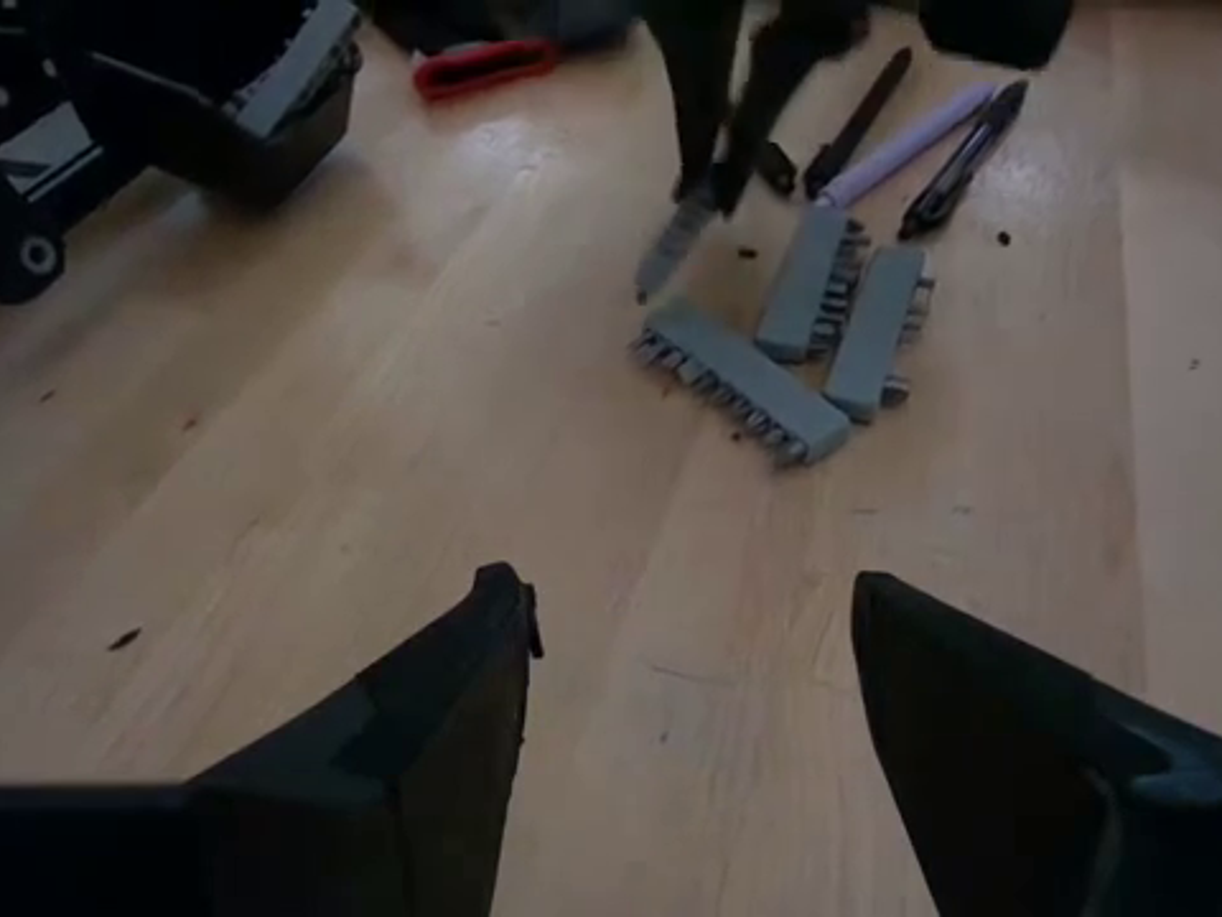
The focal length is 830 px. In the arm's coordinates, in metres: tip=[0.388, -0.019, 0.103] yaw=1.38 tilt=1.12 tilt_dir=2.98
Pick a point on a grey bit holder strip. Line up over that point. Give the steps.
Grey bit holder strip: pixel (688, 345)
Spot straight below the gripper: (686, 870)
Gap right in the image ≈ 0.011 m
Gap up in the image ≈ 0.167 m
Image right, in the arm's axes = (cos(yaw), sin(yaw)) = (cos(1.38), sin(1.38)) = (0.190, 0.982)
Image up, in the arm's axes = (-sin(yaw), cos(yaw)) = (-0.982, 0.190)
Move = gap right × image right + gap up × image up = 0.011 × (0.190, 0.982) + 0.167 × (-0.982, 0.190) = (-0.162, 0.043) m
New position = tip + move = (0.388, -0.019) + (-0.162, 0.043) = (0.226, 0.024) m
Distance to move = √((-0.162)² + 0.043²) = 0.168 m
Lined up before the move (within 0.02 m)? 0.168 ≥ 0.02, so no
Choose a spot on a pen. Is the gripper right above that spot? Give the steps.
Pen: pixel (930, 207)
Spot straight below the gripper: (686, 870)
Gap right in the image ≈ 0.110 m
Gap up in the image ≈ 0.237 m
Image right, in the arm's axes = (cos(yaw), sin(yaw)) = (cos(1.38), sin(1.38)) = (0.190, 0.982)
Image up, in the arm's axes = (-sin(yaw), cos(yaw)) = (-0.982, 0.190)
Move = gap right × image right + gap up × image up = 0.110 × (0.190, 0.982) + 0.237 × (-0.982, 0.190) = (-0.212, 0.153) m
New position = tip + move = (0.388, -0.019) + (-0.212, 0.153) = (0.176, 0.134) m
Distance to move = √((-0.212)² + 0.153²) = 0.261 m
Lined up (within 0.02 m)? 0.261 ≥ 0.02, so no
